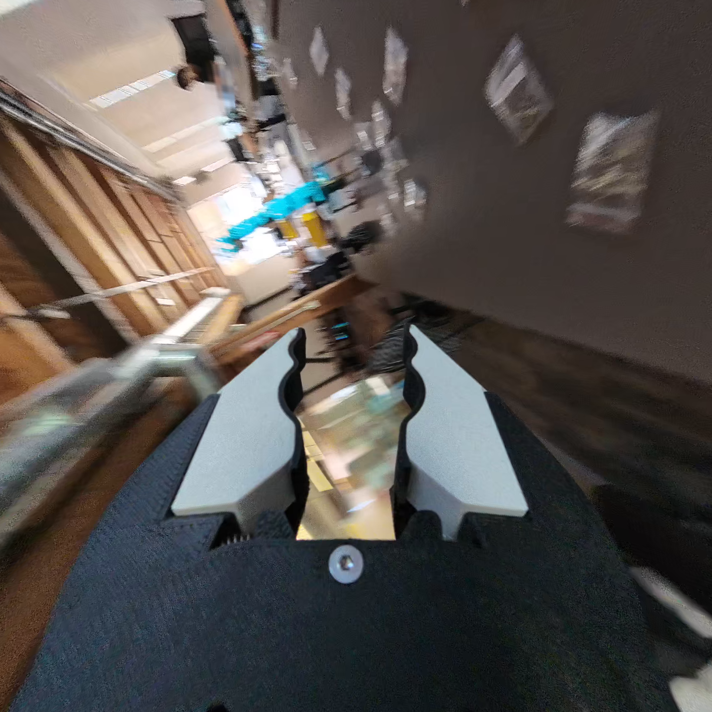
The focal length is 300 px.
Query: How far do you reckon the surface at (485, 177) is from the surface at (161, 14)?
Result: About 638.9 cm apart.
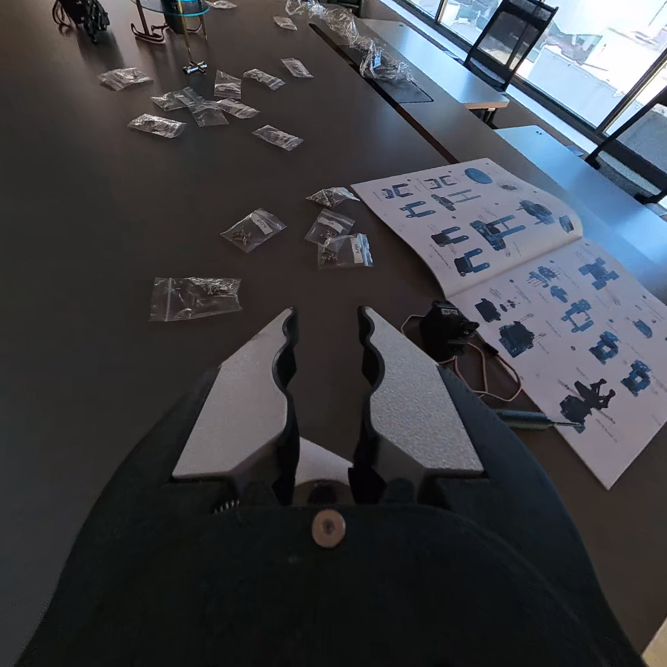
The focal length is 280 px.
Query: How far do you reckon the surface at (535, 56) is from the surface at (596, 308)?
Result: About 393.4 cm apart.
